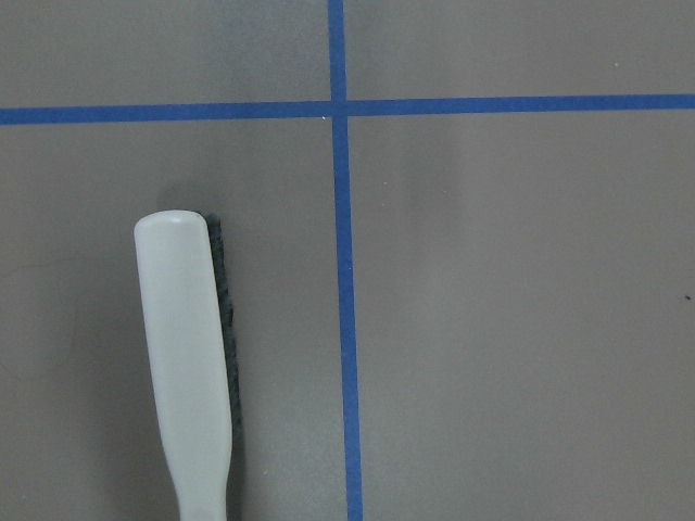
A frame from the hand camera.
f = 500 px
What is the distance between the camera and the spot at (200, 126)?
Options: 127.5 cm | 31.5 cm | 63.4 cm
31.5 cm
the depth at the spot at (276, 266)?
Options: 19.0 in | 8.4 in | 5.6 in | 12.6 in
12.6 in
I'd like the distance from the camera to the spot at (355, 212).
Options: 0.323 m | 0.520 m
0.323 m
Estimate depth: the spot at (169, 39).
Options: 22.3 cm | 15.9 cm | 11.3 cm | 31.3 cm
31.3 cm
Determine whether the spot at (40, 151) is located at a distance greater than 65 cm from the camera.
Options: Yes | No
No
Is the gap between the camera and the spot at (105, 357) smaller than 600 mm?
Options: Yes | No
Yes
